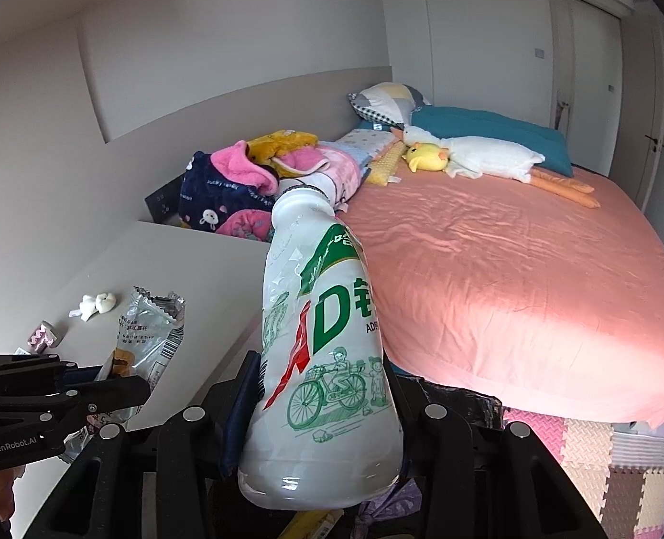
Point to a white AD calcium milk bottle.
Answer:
[320,345]

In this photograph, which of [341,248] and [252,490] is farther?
[341,248]

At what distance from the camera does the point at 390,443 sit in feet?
0.24

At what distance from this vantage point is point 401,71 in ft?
7.35

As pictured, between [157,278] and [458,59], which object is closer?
[157,278]

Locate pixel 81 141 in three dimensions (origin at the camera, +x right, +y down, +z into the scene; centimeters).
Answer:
(-53.6, -29.2, 41.5)

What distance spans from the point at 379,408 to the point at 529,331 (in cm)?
79.6

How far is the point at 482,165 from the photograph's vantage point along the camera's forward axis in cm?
124.7

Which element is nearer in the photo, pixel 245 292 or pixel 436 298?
pixel 245 292

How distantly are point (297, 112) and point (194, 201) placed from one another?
741 millimetres

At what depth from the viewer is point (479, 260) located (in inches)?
32.18

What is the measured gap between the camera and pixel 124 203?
0.57 m

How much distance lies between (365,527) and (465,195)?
1.18 meters

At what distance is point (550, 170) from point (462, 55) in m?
1.51

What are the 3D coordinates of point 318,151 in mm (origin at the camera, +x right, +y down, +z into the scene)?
(-42, -395, 926)

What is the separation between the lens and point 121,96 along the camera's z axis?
18.51 inches

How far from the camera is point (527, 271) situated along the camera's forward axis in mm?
760

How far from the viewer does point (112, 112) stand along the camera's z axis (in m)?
0.47
